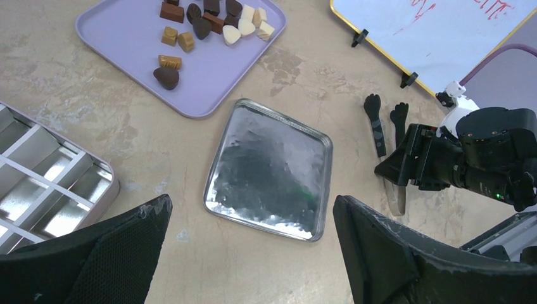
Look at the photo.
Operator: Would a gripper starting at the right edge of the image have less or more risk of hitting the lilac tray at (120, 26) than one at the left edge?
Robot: less
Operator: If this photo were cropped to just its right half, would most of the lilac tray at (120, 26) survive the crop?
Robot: no
